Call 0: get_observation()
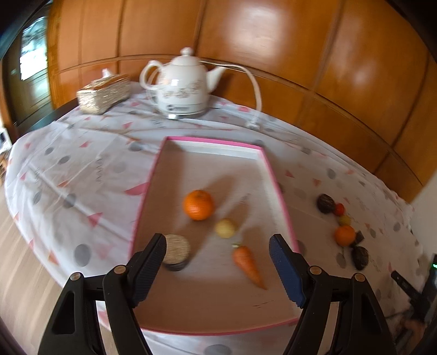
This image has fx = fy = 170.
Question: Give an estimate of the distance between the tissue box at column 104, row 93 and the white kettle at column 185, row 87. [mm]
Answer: It's about 278mm.

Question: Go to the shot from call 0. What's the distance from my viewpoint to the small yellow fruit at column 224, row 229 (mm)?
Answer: Around 196mm.

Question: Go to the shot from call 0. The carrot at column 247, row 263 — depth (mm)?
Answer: It's roughly 172mm from the lens.

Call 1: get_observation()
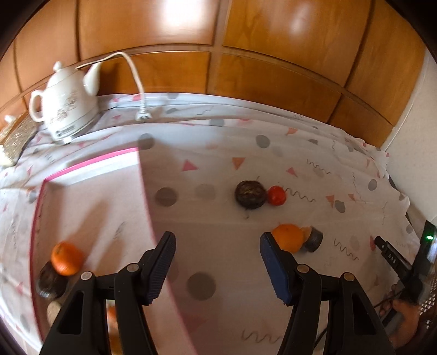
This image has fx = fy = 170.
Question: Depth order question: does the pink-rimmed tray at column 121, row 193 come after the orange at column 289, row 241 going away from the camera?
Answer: yes

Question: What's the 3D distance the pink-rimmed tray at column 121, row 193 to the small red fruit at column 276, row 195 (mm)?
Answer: About 216mm apart.

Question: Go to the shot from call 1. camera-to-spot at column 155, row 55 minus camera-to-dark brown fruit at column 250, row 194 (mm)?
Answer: That's about 65mm.

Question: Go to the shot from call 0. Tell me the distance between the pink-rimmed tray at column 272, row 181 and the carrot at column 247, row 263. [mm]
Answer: Estimated: 142mm.

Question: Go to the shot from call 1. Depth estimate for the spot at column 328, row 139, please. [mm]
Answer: Maybe 335mm.

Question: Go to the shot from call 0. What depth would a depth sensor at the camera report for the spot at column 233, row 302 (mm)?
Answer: The camera is 155mm from the spot at column 233, row 302.

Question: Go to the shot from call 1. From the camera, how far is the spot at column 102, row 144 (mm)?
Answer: Somewhere near 233mm.

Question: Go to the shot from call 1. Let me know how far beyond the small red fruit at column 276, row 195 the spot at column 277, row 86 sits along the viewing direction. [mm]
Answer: Depth difference is 130mm.

